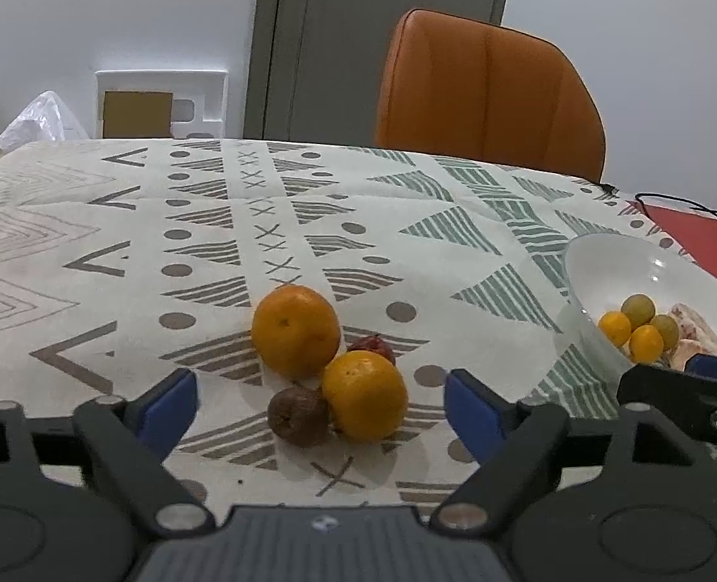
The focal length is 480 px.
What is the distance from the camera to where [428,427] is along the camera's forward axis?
22.3cm

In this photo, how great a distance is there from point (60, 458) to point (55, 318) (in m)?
0.168

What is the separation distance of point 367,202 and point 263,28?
1.342 metres

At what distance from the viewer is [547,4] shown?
1.303 metres

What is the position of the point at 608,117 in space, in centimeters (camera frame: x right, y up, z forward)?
(70.2, 46.7, 114.3)

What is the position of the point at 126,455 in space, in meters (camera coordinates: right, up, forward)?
(-0.039, -0.029, 0.073)

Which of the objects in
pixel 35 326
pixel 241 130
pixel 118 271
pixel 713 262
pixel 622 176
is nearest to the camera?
pixel 35 326

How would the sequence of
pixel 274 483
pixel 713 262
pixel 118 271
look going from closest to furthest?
pixel 274 483 < pixel 118 271 < pixel 713 262

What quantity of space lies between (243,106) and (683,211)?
141.6 centimetres

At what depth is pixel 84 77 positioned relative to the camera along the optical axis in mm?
1347

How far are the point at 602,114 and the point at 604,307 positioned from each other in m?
1.102

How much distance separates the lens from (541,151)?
2.720 ft

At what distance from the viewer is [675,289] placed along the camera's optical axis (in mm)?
341

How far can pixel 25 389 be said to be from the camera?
180 mm

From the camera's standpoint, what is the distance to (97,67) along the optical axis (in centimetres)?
134.3

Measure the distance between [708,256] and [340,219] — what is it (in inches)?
18.97

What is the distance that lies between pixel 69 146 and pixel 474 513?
0.485m

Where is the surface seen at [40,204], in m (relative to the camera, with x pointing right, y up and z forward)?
(-0.245, 0.064, 0.309)

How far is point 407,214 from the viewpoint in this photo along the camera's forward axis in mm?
384

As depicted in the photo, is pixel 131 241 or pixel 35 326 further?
pixel 131 241

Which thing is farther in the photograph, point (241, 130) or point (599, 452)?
point (241, 130)

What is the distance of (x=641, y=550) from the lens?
0.050m

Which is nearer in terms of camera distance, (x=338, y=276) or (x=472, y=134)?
(x=338, y=276)
